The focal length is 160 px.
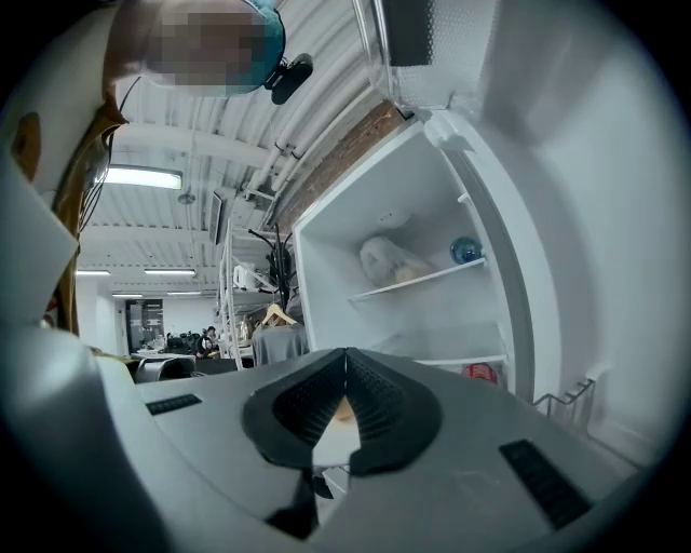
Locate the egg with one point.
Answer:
(343,408)

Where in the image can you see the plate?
(327, 445)

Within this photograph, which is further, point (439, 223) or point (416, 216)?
point (439, 223)

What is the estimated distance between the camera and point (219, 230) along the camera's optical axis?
2.086m

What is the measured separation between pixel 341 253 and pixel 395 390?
538 mm

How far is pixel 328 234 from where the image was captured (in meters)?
0.524

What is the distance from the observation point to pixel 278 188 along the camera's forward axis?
1521mm

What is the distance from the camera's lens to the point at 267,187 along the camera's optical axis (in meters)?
1.581

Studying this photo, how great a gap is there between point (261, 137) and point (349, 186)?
162.8 centimetres

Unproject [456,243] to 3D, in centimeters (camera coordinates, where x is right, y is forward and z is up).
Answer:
(27.6, 36.2, 7.4)

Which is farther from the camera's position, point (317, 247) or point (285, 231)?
point (285, 231)

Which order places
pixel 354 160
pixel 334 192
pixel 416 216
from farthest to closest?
1. pixel 354 160
2. pixel 416 216
3. pixel 334 192

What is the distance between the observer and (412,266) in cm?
55.8

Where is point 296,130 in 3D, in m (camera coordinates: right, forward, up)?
(-0.400, 1.035, 1.148)

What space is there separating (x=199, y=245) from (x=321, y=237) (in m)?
3.318

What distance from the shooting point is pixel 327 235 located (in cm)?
52.6

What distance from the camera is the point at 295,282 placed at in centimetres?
95.3

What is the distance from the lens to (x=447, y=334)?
0.549m

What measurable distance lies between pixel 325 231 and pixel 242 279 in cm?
102.8
